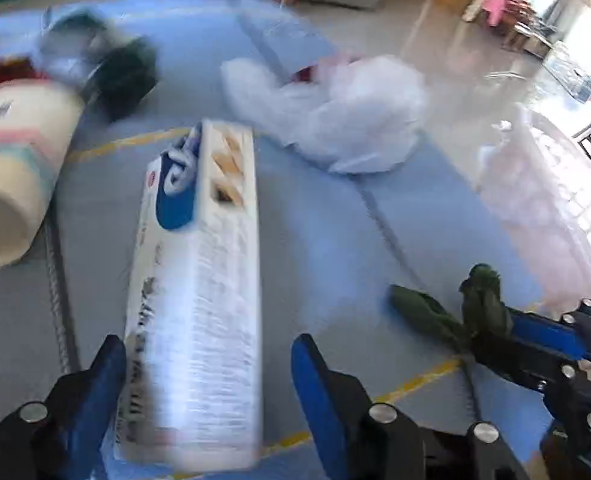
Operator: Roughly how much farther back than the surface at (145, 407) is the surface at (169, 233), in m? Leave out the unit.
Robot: 0.028
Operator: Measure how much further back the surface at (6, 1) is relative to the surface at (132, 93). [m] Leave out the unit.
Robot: 0.695
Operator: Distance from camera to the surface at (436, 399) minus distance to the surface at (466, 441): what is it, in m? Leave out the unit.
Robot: 0.082
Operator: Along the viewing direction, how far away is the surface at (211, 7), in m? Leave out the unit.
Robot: 0.277
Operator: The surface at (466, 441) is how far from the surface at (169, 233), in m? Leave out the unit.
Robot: 0.111
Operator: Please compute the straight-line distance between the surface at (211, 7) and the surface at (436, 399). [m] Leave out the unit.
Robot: 0.334
